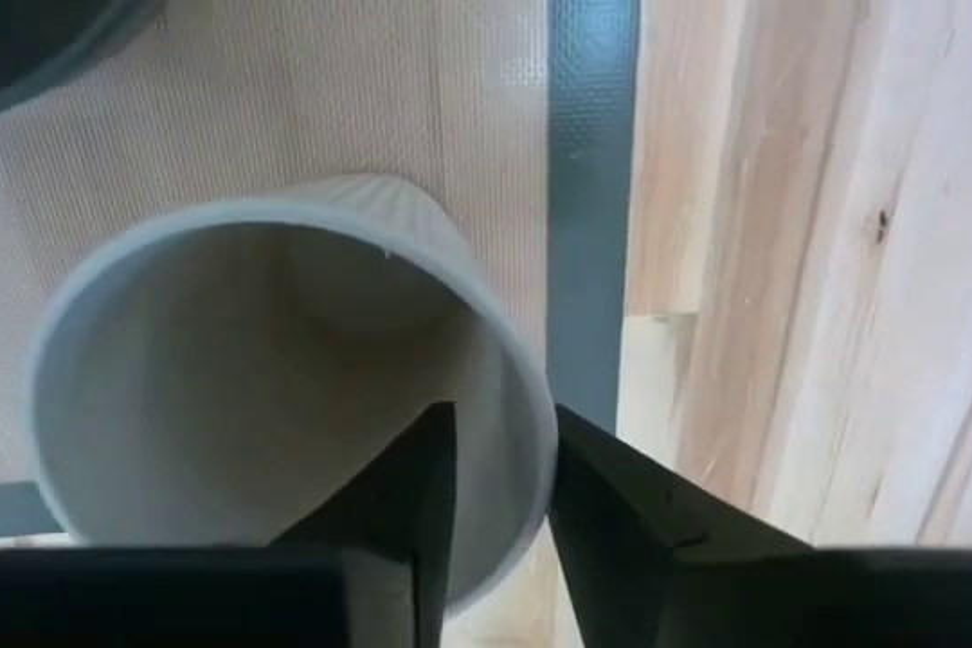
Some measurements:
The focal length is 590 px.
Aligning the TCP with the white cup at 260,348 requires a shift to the left.
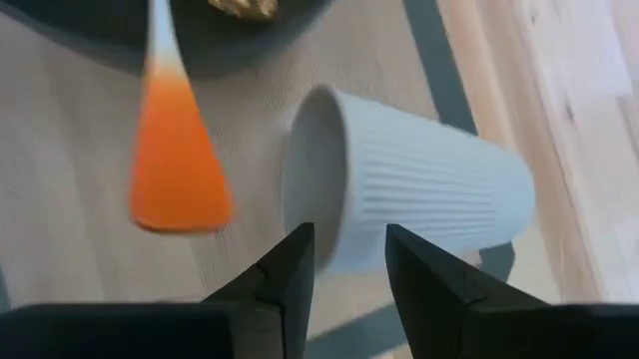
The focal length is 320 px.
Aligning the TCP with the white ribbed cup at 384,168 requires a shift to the right.
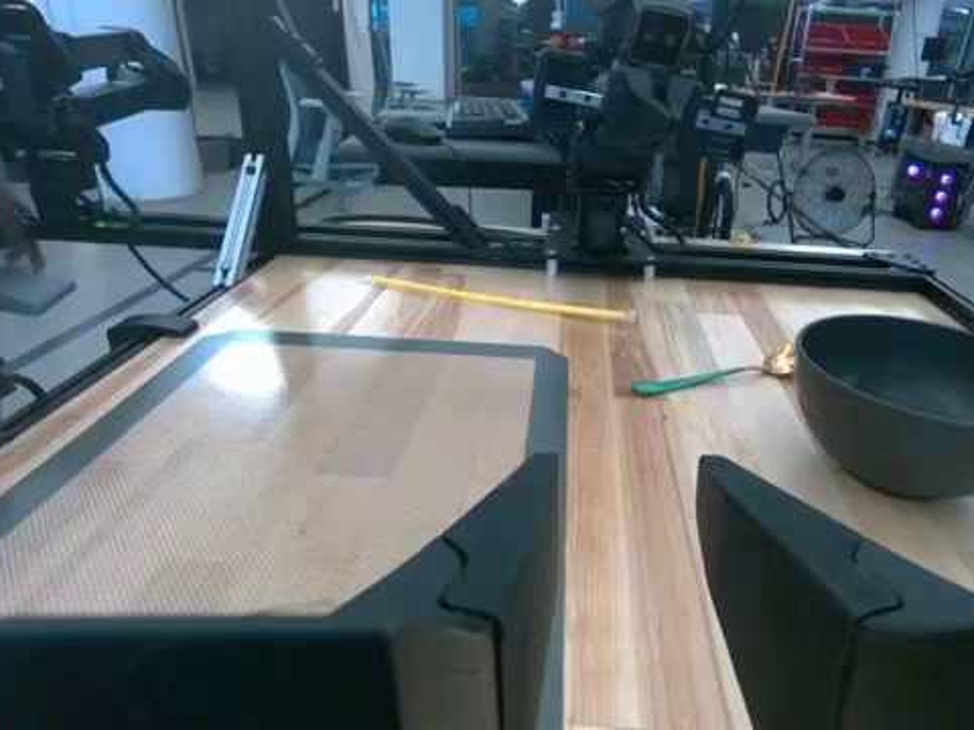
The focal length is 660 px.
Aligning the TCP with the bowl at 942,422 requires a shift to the right.
